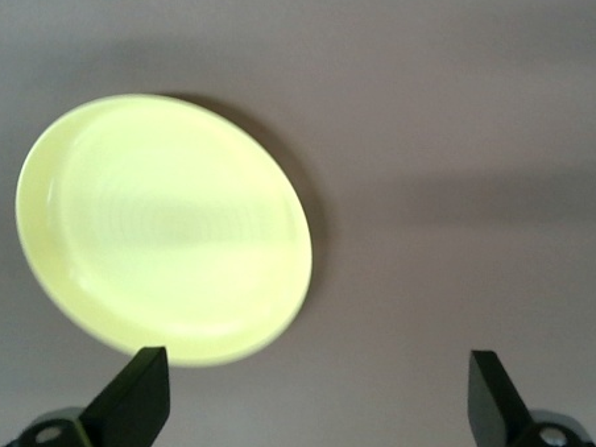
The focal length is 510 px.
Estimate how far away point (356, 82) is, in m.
0.284
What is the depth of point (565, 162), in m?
0.291
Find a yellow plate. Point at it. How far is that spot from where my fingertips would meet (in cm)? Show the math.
Where the fingertips would meet: at (324, 363), depth ≈ 16.4 cm
Yellow plate: at (162, 227), depth ≈ 32.7 cm
Forward = object depth - fingertip depth = 32.7 - 16.4 = 16.3 cm
Right of the fingertips ≈ -11.4 cm
Down from the fingertips ≈ -2.8 cm
Distance = √(forward² + right² + down²) = √(16.3² + (-11.4)² + (-2.8)²) = 20.1 cm
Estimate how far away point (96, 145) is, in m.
0.306
